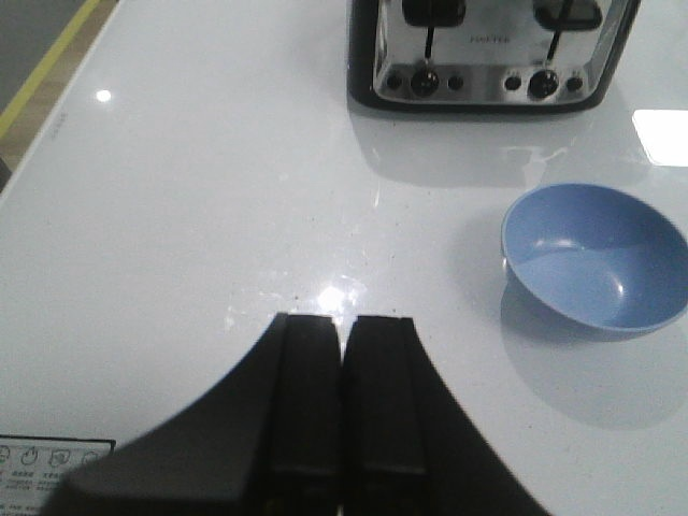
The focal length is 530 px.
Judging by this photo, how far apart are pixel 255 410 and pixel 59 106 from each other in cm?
61.5

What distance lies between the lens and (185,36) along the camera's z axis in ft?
2.209

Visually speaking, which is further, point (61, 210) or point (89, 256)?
point (61, 210)

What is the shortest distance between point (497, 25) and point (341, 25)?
10.27 inches

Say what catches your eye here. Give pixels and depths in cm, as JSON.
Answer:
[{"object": "blue bowl", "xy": [596, 256], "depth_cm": 43.8}]

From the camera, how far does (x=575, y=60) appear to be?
0.502 meters

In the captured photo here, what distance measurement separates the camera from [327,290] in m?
0.427

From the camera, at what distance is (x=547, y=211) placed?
432 millimetres

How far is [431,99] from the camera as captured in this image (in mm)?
533

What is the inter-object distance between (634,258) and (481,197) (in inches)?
5.33

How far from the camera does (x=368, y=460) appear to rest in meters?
0.073

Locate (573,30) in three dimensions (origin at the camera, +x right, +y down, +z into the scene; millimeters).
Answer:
(196, -175, 457)

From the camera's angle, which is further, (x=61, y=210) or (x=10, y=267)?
(x=61, y=210)

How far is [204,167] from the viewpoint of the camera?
0.522m

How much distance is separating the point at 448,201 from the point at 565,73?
0.173 meters

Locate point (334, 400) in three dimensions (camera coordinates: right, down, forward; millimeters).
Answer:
(-2, 27, 87)

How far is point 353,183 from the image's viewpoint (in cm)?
50.3

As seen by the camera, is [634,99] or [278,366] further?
[634,99]
